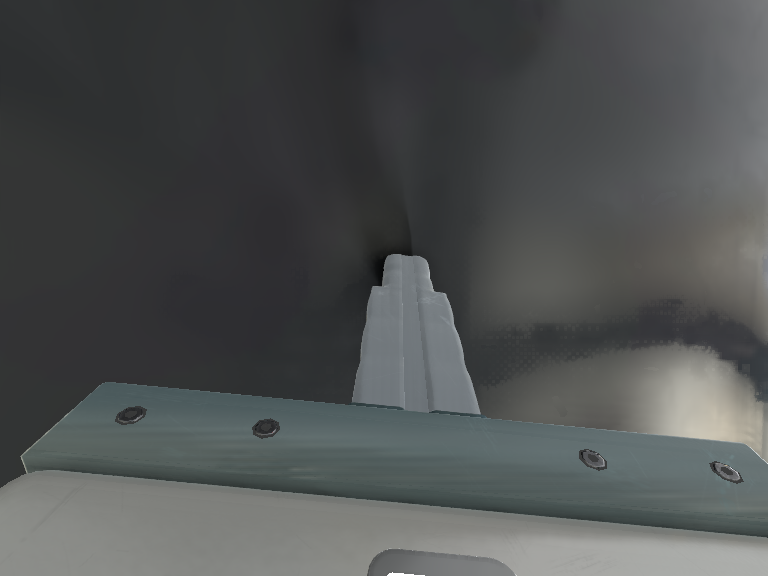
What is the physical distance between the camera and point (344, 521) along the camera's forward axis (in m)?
0.055

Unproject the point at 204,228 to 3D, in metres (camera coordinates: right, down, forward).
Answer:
(-0.088, -0.029, 0.194)

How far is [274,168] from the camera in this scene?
0.655ft

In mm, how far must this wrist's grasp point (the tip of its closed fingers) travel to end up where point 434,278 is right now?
20

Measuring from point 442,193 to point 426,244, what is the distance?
30mm

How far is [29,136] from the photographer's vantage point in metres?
0.180

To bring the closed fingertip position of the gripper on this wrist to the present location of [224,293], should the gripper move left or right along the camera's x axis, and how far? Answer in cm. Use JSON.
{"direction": "left", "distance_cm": 9.0}

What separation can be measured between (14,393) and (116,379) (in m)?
0.043

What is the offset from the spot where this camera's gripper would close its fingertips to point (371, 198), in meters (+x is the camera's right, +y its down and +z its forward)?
(-0.017, -0.042, 0.002)

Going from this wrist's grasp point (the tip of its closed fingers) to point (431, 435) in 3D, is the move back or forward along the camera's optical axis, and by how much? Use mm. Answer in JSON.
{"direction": "back", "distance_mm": 135}

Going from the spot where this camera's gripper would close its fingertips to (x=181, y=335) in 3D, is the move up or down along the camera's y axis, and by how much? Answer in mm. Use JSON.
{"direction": "down", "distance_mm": 29}

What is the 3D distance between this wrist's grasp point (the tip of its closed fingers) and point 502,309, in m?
0.064

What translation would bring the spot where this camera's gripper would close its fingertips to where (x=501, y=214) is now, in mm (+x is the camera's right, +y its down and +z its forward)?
(57, -36, 19)

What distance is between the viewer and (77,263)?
0.606 ft

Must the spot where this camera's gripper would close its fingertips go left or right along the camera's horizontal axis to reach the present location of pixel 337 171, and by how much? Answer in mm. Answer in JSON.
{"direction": "left", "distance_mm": 35}

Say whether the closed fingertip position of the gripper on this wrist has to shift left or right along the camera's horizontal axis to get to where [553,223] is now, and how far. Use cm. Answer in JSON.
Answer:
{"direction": "right", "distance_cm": 9.0}

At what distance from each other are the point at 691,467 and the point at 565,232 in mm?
186

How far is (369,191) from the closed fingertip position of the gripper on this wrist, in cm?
4.9

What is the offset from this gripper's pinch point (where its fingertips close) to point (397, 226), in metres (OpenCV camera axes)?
(-0.003, -0.027, 0.006)

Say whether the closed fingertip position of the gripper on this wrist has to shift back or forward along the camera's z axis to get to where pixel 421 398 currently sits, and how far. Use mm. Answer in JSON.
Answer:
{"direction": "back", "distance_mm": 108}
